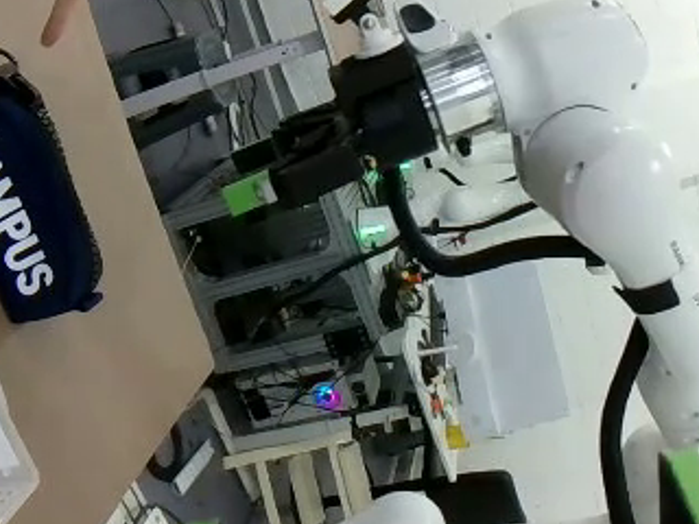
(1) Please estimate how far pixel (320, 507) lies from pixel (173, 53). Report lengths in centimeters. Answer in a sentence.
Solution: The Euclidean distance from pixel (320, 507) to pixel (173, 53) measures 180.2 cm.
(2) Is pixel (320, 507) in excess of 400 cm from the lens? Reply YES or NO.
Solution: NO
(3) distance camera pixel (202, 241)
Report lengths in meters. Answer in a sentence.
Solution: In camera coordinates, pixel (202, 241) has a depth of 2.632 m.
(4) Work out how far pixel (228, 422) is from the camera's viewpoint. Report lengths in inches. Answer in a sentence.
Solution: Pixel (228, 422) lies at roughly 113.8 in from the camera.
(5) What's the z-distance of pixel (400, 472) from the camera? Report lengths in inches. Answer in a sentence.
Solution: In camera coordinates, pixel (400, 472) has a depth of 118.3 in.
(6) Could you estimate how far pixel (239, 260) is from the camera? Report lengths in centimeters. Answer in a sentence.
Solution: From the lens, pixel (239, 260) is about 262.9 cm away.
